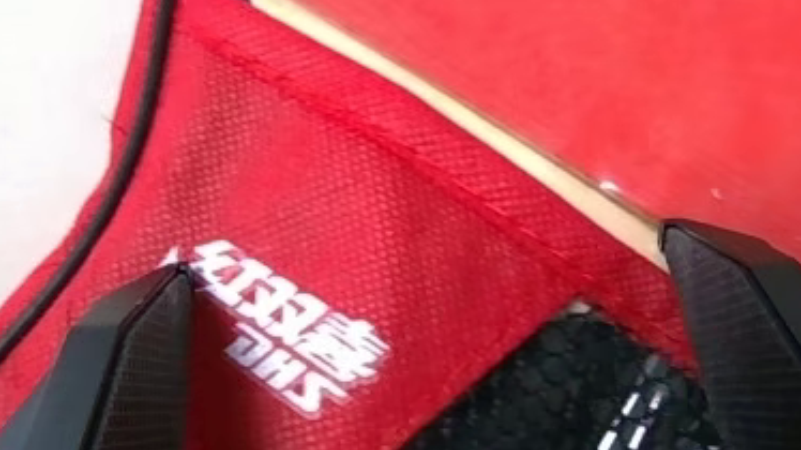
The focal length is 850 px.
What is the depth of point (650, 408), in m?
0.127
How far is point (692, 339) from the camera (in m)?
0.118
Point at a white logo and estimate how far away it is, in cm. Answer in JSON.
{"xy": [303, 350], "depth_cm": 12.8}
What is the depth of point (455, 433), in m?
0.128
